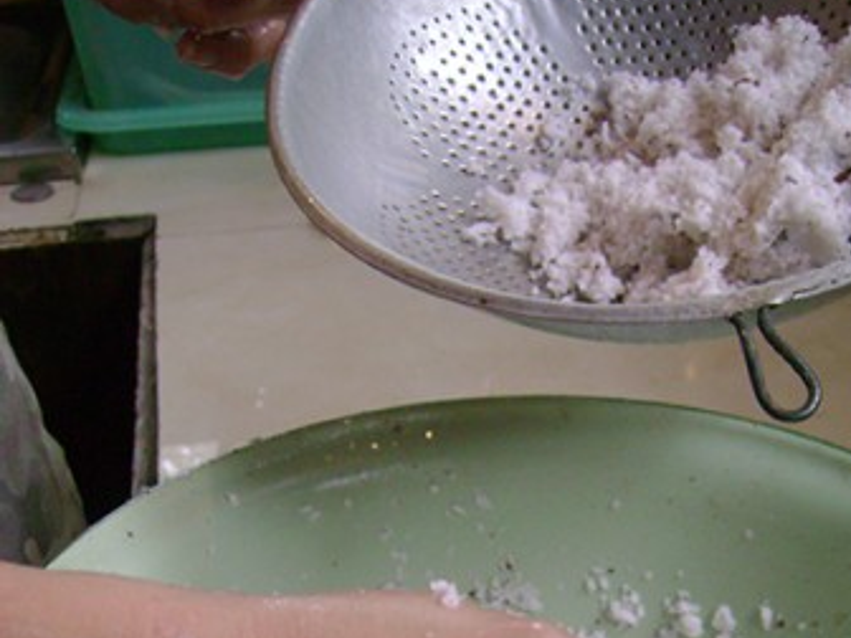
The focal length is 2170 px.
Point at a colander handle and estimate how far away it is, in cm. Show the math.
Position in the image: (786, 358)
Edge pixels: (743, 315), (806, 419)
Size in pixels = √((806 - 743)² + (419 - 315)²) = 122 px
Real size ≈ 3.1 cm
Depth = focal length × real size / size in pixels = 2170 × 3.1 / 122 = 55.1 cm
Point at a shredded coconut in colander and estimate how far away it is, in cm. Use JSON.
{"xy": [738, 170], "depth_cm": 59.2}
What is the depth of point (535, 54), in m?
0.642
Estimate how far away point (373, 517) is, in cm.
64.2
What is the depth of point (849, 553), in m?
0.622
